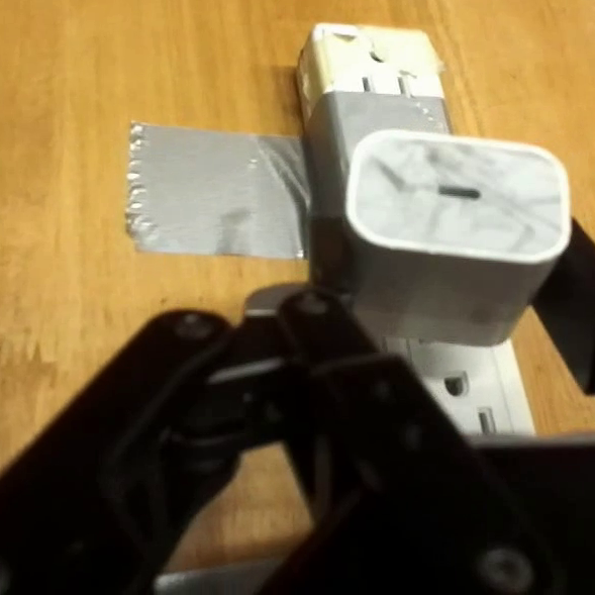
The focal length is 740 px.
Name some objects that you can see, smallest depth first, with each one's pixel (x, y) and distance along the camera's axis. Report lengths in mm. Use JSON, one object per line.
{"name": "white power strip", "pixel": [481, 390], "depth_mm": 203}
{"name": "silver duct tape", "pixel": [191, 191], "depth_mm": 240}

